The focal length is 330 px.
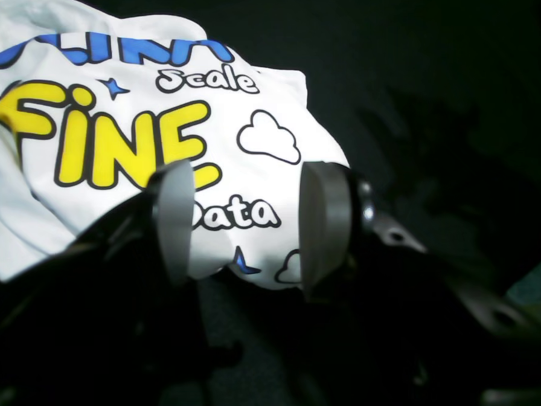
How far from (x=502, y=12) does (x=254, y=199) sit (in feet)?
1.587

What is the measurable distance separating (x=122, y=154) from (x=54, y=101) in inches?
2.14

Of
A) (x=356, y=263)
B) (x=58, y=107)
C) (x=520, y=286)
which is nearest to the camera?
(x=356, y=263)

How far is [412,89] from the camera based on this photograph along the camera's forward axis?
371 millimetres

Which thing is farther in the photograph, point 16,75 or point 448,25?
point 448,25

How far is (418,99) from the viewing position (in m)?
0.368

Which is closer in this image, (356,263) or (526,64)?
(356,263)

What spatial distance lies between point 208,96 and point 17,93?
124 mm

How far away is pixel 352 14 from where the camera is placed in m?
0.392

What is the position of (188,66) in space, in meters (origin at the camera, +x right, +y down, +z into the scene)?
(-0.066, -0.109, 0.261)

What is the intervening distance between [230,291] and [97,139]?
144mm

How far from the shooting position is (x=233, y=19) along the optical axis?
34.5 centimetres

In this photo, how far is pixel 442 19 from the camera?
0.427m

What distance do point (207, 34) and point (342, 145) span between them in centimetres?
17.5

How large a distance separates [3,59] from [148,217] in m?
0.235

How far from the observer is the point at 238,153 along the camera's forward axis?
0.770ft

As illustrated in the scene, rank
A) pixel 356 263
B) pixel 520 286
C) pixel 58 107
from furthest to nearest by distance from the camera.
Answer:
pixel 520 286 → pixel 58 107 → pixel 356 263

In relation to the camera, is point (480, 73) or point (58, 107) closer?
point (58, 107)

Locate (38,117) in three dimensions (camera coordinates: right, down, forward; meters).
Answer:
(-0.146, -0.054, 0.199)

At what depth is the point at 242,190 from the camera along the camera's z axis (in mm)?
221

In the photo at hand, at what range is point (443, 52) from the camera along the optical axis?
0.406m

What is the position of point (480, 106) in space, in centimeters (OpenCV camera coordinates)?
(24.0, -11.1, 38.7)

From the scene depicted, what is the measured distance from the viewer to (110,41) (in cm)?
25.3
